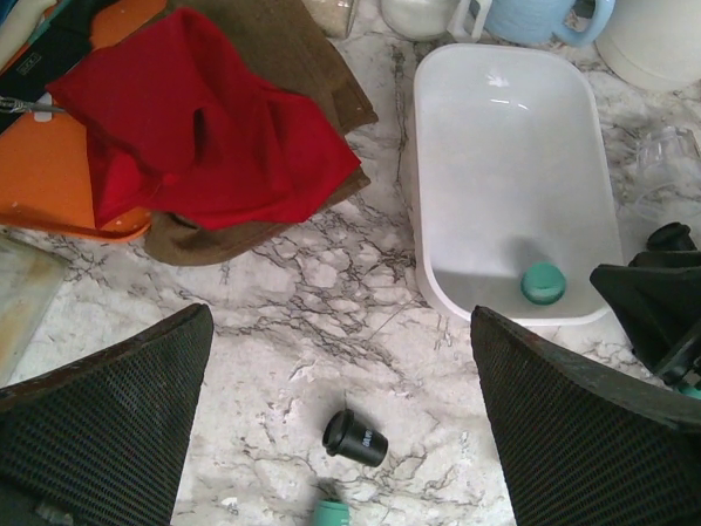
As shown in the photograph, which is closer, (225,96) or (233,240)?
(225,96)

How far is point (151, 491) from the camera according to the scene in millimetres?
104

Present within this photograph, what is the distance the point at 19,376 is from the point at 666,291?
1.486ft

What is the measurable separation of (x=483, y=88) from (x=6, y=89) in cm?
43.6

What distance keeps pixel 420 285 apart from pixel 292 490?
191 mm

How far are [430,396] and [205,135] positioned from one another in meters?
0.266

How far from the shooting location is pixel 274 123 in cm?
38.3

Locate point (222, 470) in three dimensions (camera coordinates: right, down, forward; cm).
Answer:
(-9.8, 15.8, 34.8)

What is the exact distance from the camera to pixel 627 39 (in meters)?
0.456

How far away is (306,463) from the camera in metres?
0.357

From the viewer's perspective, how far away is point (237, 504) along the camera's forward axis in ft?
1.127

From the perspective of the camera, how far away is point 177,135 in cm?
26.2

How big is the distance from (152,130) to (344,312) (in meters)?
0.204

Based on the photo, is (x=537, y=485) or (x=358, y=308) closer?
(x=537, y=485)

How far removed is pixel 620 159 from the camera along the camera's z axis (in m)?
0.466

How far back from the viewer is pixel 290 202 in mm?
388

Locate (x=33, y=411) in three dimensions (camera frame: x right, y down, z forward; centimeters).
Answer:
(-4.6, 2.2, 6.6)

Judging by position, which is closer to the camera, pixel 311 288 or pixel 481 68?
pixel 311 288

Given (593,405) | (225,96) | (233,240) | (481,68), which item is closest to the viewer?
(593,405)

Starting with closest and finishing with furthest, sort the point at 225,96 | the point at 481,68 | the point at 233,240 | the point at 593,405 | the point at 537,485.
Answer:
the point at 593,405, the point at 537,485, the point at 225,96, the point at 233,240, the point at 481,68

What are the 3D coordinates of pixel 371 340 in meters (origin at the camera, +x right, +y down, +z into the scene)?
(0.017, 0.065, 0.388)

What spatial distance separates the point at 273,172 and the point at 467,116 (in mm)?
204

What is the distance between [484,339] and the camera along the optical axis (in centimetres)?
13.7
